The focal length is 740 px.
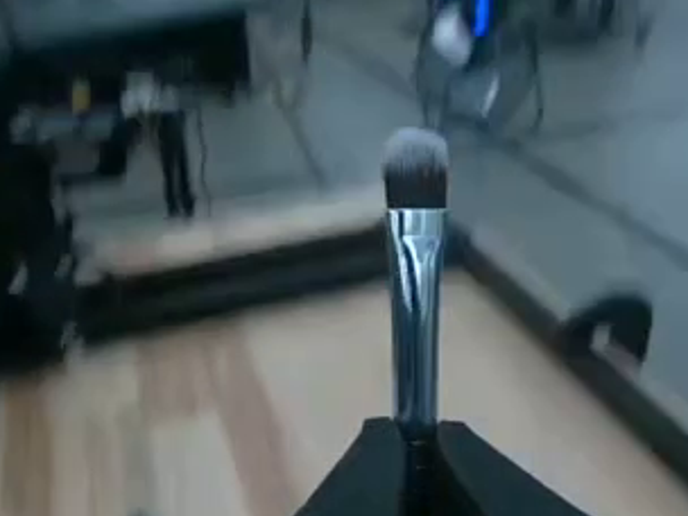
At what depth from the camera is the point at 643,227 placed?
2.480 meters

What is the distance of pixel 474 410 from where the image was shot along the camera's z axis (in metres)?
0.450

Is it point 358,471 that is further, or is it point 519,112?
point 519,112

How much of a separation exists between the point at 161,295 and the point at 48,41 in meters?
0.436

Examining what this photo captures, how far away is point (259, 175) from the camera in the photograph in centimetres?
285.8

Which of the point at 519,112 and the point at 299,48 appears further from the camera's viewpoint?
the point at 299,48

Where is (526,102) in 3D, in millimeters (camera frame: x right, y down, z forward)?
(859, -724, 3549)

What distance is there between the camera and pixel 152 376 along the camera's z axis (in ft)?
1.627

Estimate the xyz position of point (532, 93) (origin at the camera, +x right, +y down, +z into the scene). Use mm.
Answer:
(890, -766, 3548)

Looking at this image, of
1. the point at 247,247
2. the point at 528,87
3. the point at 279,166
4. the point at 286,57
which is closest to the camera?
the point at 247,247

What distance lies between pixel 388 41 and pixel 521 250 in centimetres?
245.7

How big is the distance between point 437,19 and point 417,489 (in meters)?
3.527

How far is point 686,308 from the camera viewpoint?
6.706ft

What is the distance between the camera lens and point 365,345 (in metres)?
0.518

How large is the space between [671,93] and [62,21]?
3397mm

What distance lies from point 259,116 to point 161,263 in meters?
2.972

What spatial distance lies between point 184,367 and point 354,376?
11.8 cm

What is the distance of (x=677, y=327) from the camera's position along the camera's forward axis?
1.980 meters

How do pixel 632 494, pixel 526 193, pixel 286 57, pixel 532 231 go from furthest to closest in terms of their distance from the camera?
pixel 286 57
pixel 526 193
pixel 532 231
pixel 632 494

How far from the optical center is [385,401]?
46.2 centimetres

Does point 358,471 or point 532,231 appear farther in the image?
point 532,231

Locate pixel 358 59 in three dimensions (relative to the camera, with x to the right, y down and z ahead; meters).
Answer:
(0.082, -1.094, 4.215)

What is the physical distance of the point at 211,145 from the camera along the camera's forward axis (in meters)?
3.176
